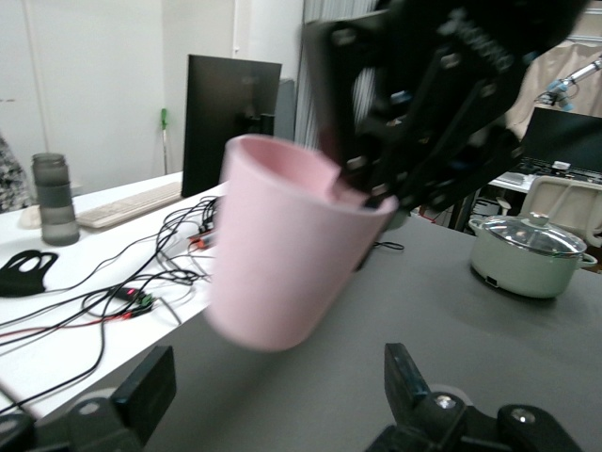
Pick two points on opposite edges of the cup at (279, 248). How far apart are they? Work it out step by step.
Physical size ≈ 7.4 cm
Edges: (218, 211), (342, 287)
Apparent size = √((342 - 218)² + (287 - 211)²) = 145 px
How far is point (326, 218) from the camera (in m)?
0.16
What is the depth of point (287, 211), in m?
0.16
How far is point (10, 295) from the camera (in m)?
0.69
